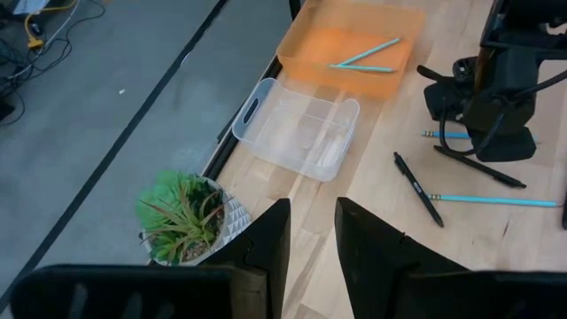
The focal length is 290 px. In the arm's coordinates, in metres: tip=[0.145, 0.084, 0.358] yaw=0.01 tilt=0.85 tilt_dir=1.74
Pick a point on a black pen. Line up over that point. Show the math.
Black pen: at (399, 159)
Where the gripper would land: (338, 289)
Offset right in the image ≈ 0.122 m
Offset up in the image ≈ 0.206 m
Image right, in the arm's axes = (cos(yaw), sin(yaw)) = (cos(0.01), sin(0.01)) = (1.000, 0.010)
Image up, in the arm's axes = (-sin(yaw), cos(yaw)) = (-0.010, 1.000)
Move = offset right × image right + offset up × image up = 0.122 × (1.000, 0.010) + 0.206 × (-0.010, 1.000) = (0.120, 0.207) m
New position = tip + move = (0.145, 0.084) + (0.120, 0.207) = (0.265, 0.291) m
Length of the move = √(0.120² + 0.207²) = 0.239 m
Lined up already (within 0.02 m)? 0.239 ≥ 0.02, so no
